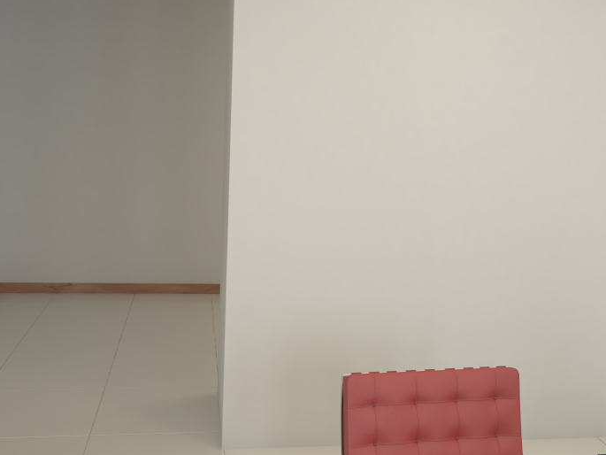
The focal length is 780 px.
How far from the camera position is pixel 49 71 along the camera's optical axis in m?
6.97

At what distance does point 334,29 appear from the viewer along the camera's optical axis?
151 inches

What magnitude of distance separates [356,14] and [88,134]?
3.92 meters

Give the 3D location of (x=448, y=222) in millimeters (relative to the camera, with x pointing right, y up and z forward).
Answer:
(761, 26, 4074)

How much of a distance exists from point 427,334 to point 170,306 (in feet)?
10.9

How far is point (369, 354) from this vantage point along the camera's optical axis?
412cm

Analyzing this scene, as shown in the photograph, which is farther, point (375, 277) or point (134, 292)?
point (134, 292)

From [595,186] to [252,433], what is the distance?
2.25 metres

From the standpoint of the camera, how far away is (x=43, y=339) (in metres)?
5.87

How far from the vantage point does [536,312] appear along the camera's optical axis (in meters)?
4.22

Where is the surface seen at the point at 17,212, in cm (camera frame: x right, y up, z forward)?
(-255, 13, 712)

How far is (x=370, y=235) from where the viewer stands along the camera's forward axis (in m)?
4.02

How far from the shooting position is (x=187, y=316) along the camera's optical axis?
6.64m

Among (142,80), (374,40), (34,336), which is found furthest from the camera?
(142,80)

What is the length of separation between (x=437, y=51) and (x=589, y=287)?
154 centimetres

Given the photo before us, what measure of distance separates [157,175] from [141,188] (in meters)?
0.19

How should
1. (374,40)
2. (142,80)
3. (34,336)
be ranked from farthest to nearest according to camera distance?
1. (142,80)
2. (34,336)
3. (374,40)

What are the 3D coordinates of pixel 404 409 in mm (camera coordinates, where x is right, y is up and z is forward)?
(373, -666, 2863)

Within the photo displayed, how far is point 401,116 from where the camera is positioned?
3.95 metres

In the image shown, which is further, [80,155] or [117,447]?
[80,155]

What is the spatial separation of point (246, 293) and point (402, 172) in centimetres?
101

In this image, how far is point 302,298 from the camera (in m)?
4.03

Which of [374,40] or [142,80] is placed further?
[142,80]
